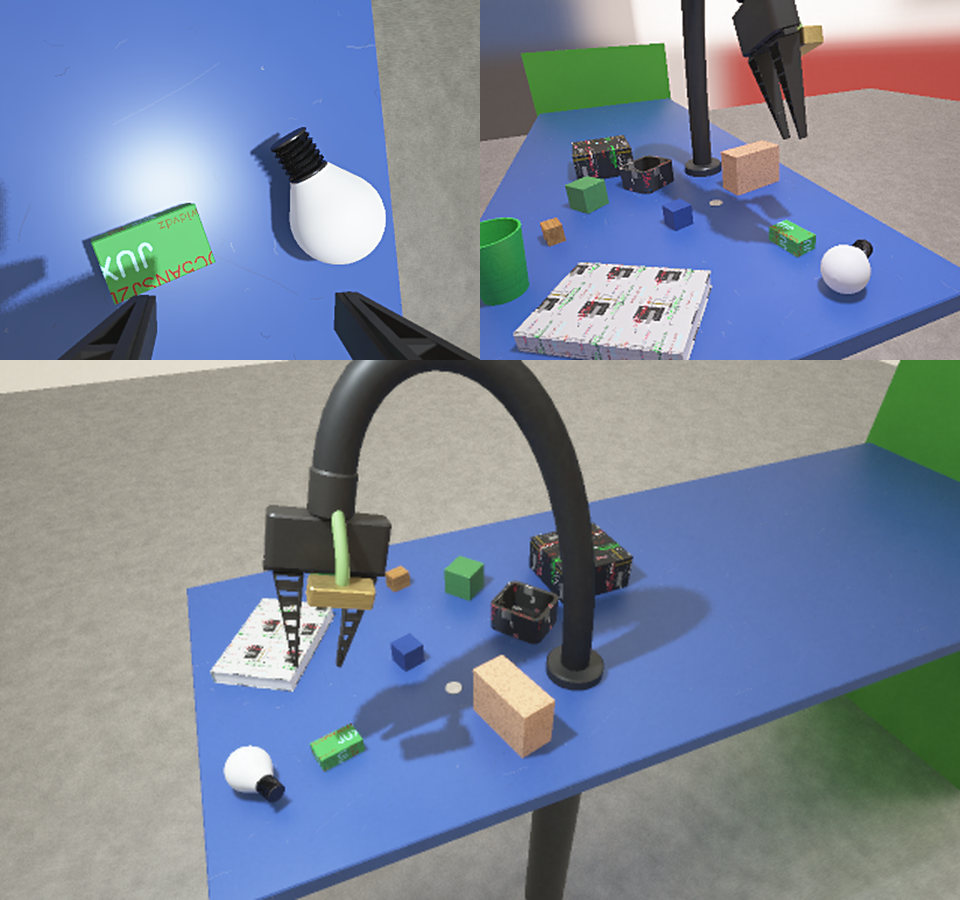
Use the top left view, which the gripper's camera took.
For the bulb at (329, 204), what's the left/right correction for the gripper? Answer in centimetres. 6.1 centimetres right
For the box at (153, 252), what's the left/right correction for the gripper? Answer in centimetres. 3.9 centimetres left
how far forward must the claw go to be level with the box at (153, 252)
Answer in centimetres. 13.5 centimetres
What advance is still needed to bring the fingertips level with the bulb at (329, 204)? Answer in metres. 0.140 metres
